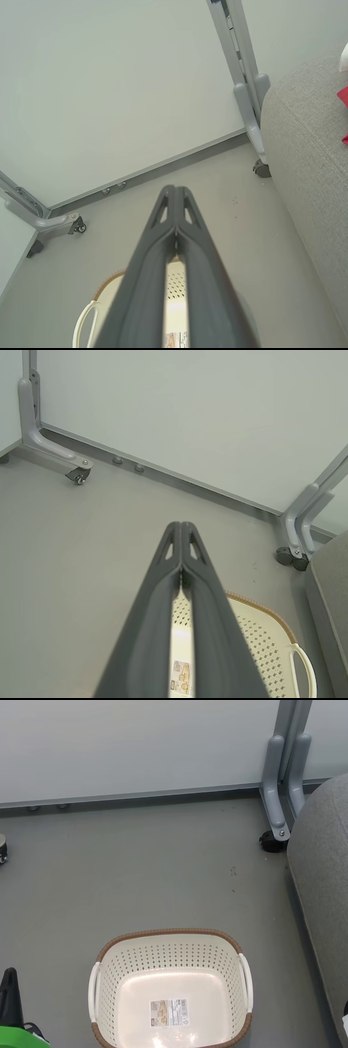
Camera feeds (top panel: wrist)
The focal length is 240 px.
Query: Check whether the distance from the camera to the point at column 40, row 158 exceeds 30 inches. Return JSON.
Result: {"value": true}
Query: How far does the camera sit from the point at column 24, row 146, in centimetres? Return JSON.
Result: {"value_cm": 86.2}
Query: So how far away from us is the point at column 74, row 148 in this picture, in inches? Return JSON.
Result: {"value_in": 34.4}
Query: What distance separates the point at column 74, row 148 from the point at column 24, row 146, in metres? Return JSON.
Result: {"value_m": 0.185}
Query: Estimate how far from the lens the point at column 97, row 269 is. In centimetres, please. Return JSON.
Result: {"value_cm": 77.8}
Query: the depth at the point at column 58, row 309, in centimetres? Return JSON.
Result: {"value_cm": 73.5}
